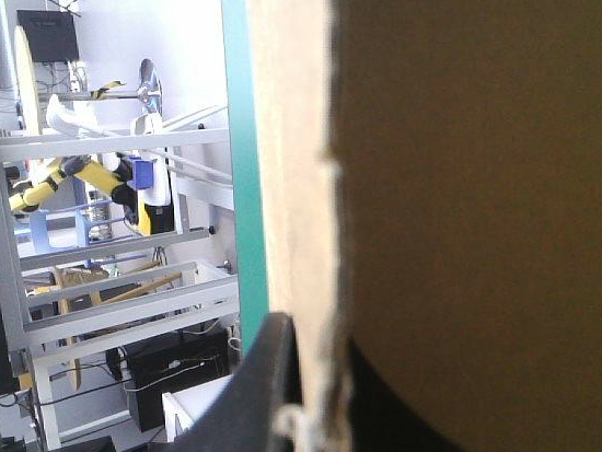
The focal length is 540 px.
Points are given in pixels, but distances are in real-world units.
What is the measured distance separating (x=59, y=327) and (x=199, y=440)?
2.241 meters

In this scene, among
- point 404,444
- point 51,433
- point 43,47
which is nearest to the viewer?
point 404,444

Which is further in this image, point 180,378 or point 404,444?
point 180,378

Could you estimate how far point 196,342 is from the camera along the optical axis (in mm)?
2903

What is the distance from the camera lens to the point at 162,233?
3.885 metres

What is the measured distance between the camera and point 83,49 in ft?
16.263

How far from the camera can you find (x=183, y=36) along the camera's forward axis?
3239 millimetres

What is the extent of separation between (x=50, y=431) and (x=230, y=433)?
252.7cm

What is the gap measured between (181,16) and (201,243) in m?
1.492

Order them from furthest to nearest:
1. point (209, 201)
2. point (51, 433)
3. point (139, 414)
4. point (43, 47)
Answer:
point (43, 47) → point (209, 201) → point (139, 414) → point (51, 433)

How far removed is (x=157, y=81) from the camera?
3.685 meters

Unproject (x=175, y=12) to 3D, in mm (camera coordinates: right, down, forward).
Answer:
(-763, -1303, 3269)

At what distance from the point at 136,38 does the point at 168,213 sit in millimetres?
1279

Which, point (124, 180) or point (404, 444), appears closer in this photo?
point (404, 444)

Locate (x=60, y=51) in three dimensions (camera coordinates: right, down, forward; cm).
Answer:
(-212.4, -154.4, 476.8)

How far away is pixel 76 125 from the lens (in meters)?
2.783

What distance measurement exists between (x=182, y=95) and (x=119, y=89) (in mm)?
1126

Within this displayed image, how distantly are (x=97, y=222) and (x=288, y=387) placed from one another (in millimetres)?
4603

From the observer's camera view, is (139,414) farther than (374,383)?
Yes

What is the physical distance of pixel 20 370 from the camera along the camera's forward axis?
207.7 centimetres

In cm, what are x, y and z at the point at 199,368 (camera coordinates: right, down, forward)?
(-53.7, 75.5, 290.7)

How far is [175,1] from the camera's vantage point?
3235 millimetres

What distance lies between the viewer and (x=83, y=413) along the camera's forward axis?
280.1 centimetres
